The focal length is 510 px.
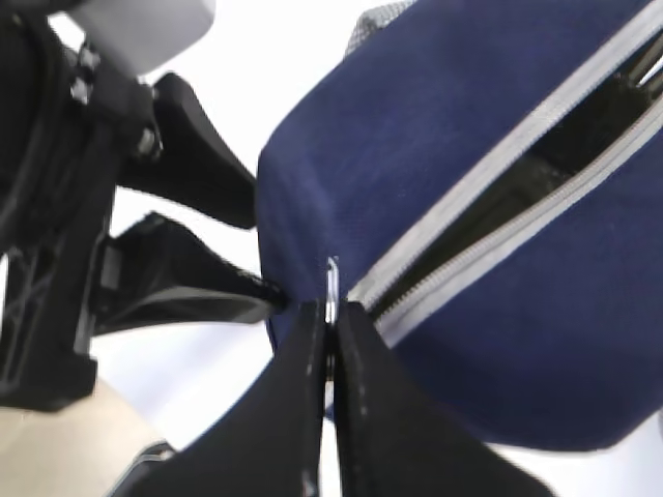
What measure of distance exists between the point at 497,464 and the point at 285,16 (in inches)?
17.33

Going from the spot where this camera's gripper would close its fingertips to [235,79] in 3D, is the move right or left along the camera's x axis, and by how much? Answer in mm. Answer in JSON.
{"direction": "left", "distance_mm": 81}

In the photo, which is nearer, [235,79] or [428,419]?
[428,419]

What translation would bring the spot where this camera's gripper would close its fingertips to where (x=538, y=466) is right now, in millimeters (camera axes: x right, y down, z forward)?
(131, 125, 205)

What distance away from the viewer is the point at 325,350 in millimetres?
101

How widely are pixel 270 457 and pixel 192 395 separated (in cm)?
32.9

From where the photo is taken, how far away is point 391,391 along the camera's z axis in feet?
0.26

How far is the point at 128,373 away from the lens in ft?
1.23

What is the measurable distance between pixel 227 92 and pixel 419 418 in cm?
39.4

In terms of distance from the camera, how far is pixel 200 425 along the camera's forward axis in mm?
358

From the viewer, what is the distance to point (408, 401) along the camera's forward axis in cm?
7.7

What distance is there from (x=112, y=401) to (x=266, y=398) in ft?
1.14

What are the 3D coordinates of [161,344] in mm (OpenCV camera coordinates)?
(-128, 85, 380)

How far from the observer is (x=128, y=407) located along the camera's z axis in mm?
371

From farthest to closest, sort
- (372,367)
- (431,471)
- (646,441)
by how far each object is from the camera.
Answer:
(646,441) > (372,367) > (431,471)

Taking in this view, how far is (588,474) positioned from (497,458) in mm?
320

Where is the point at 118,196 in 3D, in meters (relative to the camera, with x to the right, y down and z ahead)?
(-0.174, -0.027, 0.412)

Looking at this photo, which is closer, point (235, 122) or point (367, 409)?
point (367, 409)

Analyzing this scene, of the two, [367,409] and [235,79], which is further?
[235,79]

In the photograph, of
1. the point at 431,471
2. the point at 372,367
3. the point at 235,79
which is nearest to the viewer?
the point at 431,471

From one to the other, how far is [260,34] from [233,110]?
74mm

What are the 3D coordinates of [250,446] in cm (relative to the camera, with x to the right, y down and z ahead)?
(-1.1, 2.8, 6.5)

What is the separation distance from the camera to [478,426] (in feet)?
0.47

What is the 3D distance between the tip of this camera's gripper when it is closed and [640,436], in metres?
0.30

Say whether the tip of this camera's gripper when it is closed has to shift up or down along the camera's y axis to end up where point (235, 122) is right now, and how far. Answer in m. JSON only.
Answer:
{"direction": "up", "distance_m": 0.113}

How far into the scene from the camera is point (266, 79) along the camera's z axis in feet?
1.40

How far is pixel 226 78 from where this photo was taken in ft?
1.41
